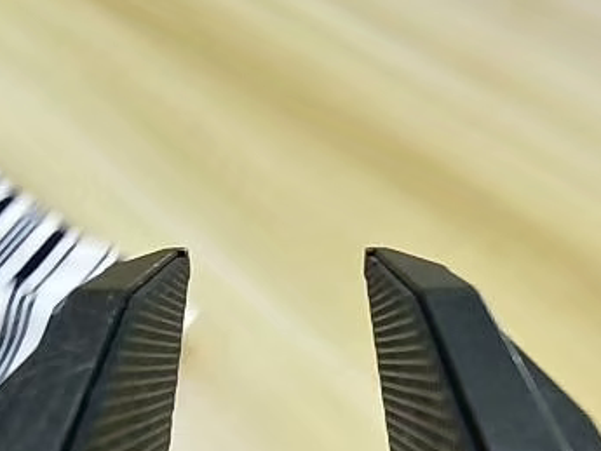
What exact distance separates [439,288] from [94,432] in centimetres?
4.8

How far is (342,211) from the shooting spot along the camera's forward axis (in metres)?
0.23

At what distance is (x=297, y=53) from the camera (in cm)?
31.6

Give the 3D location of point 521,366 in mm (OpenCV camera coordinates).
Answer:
(26, 17, 63)

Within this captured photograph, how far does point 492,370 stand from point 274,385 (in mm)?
107

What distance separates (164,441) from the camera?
0.09 metres

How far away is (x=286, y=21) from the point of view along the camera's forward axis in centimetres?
34.0

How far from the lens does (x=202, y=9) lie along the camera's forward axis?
12.69 inches

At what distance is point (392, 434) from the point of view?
0.08 metres

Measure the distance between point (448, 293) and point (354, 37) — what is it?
1.017 ft

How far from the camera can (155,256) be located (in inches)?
3.86

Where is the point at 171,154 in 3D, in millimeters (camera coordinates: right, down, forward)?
(-55, -30, 223)

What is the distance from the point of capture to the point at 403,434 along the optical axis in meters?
0.08

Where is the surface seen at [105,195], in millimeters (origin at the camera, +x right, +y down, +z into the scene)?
(-73, -11, 196)

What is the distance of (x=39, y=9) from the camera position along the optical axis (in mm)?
274
